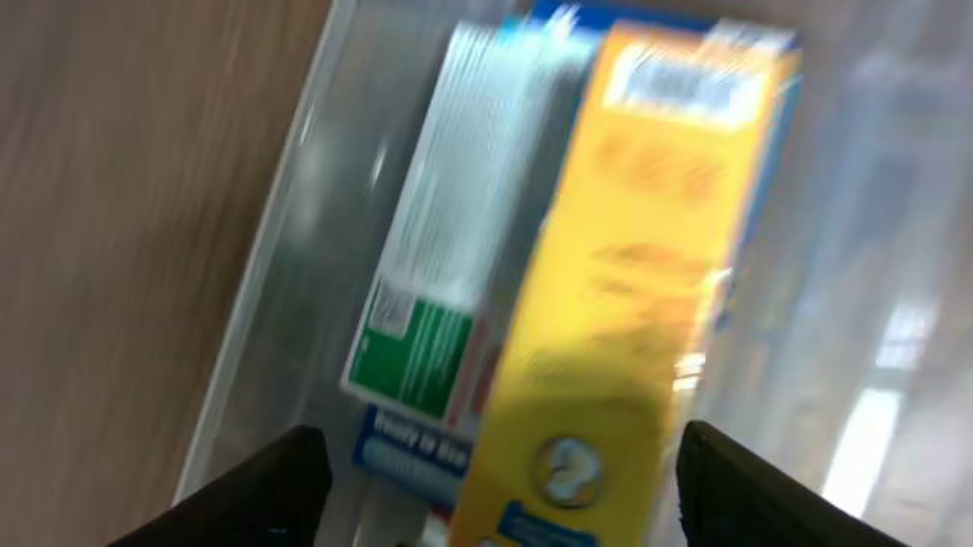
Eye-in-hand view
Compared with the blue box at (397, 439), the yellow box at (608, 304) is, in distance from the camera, closer.
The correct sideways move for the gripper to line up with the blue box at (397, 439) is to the left.
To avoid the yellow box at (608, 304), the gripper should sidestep left.
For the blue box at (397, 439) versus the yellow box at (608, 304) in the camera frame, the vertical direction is down.
